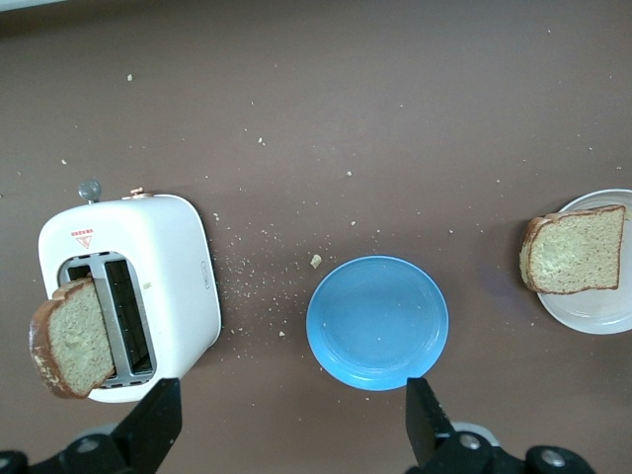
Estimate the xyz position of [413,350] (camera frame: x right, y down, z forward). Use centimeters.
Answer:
(13.6, 15.7, 55.2)

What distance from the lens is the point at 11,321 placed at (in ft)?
1.934

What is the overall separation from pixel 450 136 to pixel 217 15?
35.1cm

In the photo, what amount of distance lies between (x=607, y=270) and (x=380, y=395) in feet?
1.165

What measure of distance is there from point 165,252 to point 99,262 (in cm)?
6.6

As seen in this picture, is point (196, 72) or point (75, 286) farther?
point (196, 72)

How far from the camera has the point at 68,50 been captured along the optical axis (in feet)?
1.712

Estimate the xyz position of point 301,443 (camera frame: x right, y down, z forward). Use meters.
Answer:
(-0.028, 0.317, 0.595)

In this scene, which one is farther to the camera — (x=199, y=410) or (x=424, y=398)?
(x=199, y=410)

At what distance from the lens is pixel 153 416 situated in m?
0.124

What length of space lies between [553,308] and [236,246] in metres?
0.452

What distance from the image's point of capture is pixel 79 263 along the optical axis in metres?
0.400

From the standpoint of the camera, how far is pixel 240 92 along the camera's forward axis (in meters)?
0.519

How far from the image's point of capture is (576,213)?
48.3cm

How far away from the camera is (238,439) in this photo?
600 millimetres

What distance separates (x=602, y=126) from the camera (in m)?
0.501

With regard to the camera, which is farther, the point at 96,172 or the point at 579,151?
the point at 96,172

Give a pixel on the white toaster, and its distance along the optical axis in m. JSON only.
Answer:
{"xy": [173, 276], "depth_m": 0.425}
